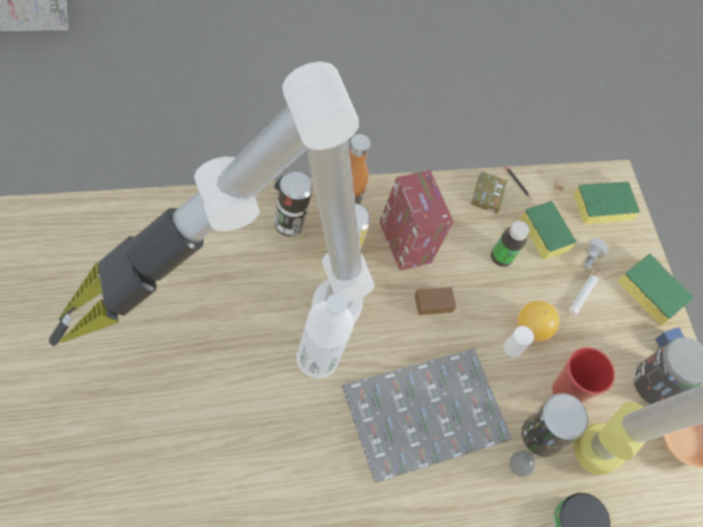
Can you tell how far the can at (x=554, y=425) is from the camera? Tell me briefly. The can at (x=554, y=425) sits about 1.32 m away.
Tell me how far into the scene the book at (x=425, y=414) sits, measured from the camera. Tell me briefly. Close to 1.40 m.
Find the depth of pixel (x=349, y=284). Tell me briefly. Estimated at 1.31 m.
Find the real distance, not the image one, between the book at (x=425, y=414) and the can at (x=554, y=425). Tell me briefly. 0.21 m or so.
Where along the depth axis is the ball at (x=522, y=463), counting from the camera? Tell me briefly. Maybe 1.35 m.
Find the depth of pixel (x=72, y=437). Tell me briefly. Estimated at 1.30 m.
